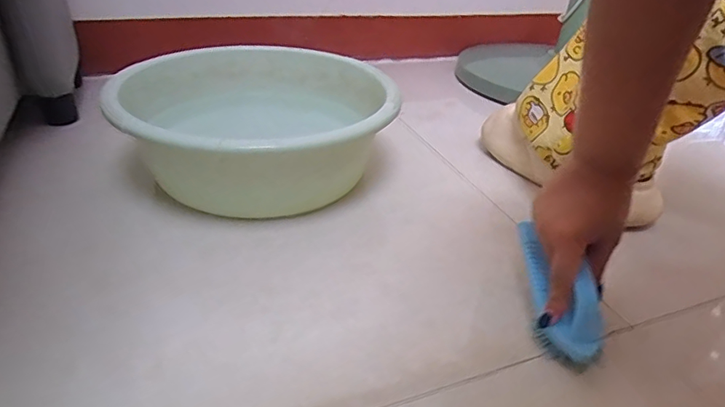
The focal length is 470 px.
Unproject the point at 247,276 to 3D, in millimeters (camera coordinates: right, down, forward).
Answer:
(-112, 71, 457)

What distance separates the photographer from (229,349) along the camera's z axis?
377 millimetres

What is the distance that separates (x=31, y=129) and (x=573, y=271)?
705 mm

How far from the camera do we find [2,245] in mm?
468

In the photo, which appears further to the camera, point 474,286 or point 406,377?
point 474,286

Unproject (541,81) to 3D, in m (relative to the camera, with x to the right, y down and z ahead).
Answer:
(0.226, -0.154, 0.595)

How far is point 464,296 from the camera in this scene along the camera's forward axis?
451mm

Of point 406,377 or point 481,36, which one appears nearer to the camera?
point 406,377

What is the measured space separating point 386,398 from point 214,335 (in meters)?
0.150

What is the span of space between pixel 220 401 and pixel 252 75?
0.498 m

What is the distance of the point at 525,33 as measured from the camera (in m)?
1.140

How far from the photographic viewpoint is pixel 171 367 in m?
0.359

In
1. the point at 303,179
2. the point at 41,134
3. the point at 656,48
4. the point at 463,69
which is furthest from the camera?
the point at 463,69

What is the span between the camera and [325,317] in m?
0.415

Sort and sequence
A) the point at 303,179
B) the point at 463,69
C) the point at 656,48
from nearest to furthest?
the point at 656,48 < the point at 303,179 < the point at 463,69

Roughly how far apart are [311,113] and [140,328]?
38.7 centimetres

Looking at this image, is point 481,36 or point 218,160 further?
point 481,36

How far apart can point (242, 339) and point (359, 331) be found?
9.8cm

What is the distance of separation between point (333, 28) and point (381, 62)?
13.1 cm

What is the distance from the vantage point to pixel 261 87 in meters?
0.703

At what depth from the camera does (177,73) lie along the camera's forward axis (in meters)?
0.649

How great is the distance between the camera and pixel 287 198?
0.519 meters

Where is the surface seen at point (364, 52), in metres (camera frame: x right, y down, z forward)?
(0.004, -0.330, 1.030)
